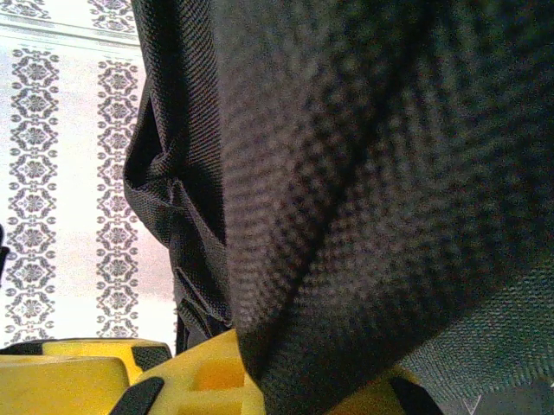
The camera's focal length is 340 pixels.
Prompt: Point (273, 383) and point (22, 102): how much farther off is the second one (millimetres)? Number only.
Response: 532

Prompt: am i right that point (88, 17) is further from camera than point (88, 377)
Write 1 for yes and 0 for no.
Response: 1

Prompt: More than 1000mm between the camera and point (51, 206)? Write 1 for yes and 0 for no.
Response: 0

